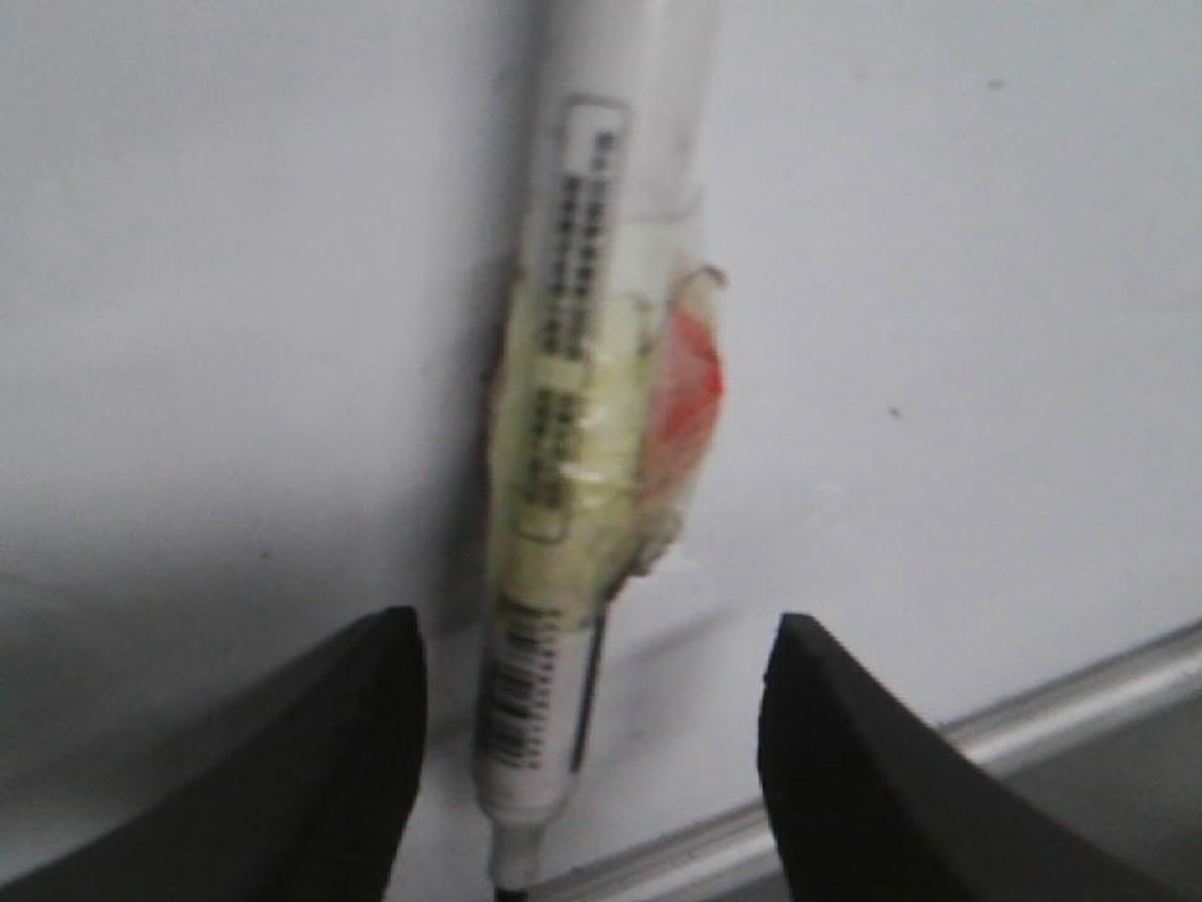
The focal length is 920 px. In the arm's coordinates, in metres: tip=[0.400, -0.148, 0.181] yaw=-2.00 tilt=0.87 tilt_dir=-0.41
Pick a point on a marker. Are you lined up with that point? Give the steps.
Marker: pixel (611, 202)
Going straight down, the gripper lands at: (598, 677)
Offset right in the picture ≈ 0.000 m
Offset up in the picture ≈ 0.032 m
Picture right, in the arm's axes = (cos(yaw), sin(yaw)) = (cos(-2.00), sin(-2.00)) = (-0.416, -0.909)
Picture up, in the arm's axes = (-sin(yaw), cos(yaw)) = (0.909, -0.416)
Move = offset right × picture right + offset up × picture up = 0.000 × (-0.416, -0.909) + 0.032 × (0.909, -0.416) = (0.029, -0.013) m
Goal = tip + move = (0.400, -0.148) + (0.029, -0.013) = (0.429, -0.161) m
Distance to move = √(0.029² + (-0.013)²) = 0.032 m
Lined up (within 0.02 m)? 0.032 ≥ 0.02, so no
